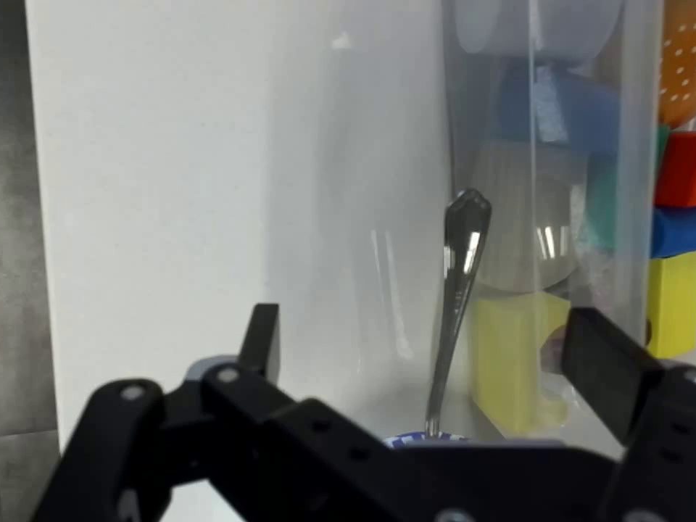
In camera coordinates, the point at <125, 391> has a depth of 104 mm.
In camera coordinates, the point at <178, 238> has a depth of 205 mm.
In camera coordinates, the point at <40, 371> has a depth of 1006 mm.
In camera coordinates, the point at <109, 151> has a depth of 188 mm.
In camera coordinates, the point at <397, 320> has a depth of 253 mm.
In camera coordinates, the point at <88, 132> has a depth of 184 mm.
